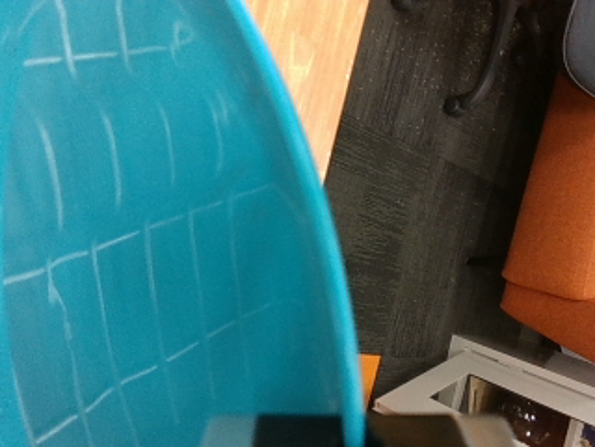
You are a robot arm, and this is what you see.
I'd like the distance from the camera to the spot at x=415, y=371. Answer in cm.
171.1 cm
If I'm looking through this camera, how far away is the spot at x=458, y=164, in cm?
168.1 cm
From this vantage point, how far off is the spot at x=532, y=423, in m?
1.748 m
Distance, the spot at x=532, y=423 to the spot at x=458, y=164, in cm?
82.2 cm
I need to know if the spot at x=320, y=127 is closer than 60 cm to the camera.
yes
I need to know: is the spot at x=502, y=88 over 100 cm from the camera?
yes
